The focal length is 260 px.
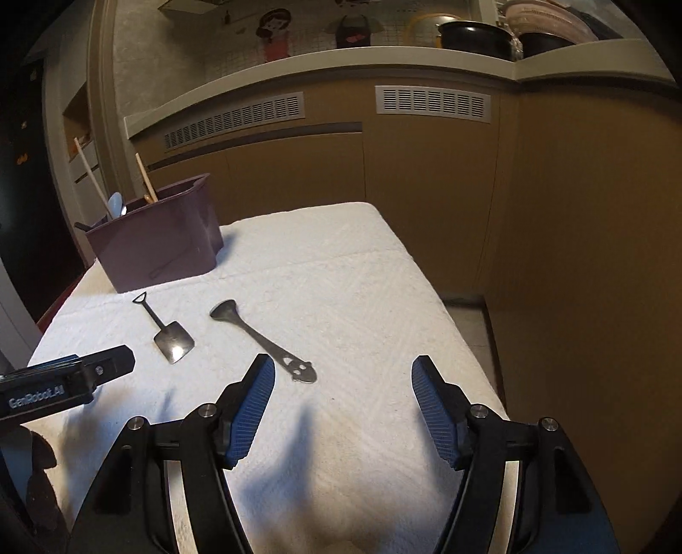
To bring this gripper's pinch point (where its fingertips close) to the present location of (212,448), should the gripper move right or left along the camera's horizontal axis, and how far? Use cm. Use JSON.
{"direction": "left", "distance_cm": 3.8}

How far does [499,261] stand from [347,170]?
1.726 ft

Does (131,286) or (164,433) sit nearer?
(164,433)

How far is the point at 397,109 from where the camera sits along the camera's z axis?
53.7cm

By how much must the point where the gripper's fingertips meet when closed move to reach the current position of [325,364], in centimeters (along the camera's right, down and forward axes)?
(-1.3, 1.7, 5.3)

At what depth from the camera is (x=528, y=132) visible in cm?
42.8

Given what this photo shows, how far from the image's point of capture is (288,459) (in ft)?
0.417

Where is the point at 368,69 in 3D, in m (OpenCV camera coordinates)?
(0.067, -0.543, 0.480)

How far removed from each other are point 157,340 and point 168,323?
0.089 ft

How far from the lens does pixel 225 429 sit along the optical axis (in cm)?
6.6

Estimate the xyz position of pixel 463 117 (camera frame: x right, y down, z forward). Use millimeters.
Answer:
(306, -429, 503)

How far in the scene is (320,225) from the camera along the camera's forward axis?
0.356 metres

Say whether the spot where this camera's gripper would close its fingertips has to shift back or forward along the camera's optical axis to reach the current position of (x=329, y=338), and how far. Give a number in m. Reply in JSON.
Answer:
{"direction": "forward", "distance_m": 0.072}

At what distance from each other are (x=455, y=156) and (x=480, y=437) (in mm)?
694

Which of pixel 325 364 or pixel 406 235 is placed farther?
pixel 406 235

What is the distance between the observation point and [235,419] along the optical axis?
7.2 cm

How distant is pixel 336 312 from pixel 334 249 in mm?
104

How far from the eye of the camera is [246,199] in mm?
799

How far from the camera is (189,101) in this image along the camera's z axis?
571 millimetres

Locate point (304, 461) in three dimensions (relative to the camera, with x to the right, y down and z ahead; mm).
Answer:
(-21, 99, 126)

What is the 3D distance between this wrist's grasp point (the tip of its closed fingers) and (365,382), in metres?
0.049

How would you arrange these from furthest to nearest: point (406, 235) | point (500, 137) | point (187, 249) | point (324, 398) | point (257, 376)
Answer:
point (406, 235) → point (500, 137) → point (187, 249) → point (324, 398) → point (257, 376)

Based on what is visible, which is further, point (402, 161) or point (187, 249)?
point (402, 161)

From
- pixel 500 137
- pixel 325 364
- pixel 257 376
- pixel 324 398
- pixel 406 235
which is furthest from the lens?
pixel 406 235

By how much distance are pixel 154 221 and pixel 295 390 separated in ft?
0.786

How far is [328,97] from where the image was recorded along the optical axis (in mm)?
551

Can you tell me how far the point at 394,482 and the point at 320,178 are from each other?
0.733 meters
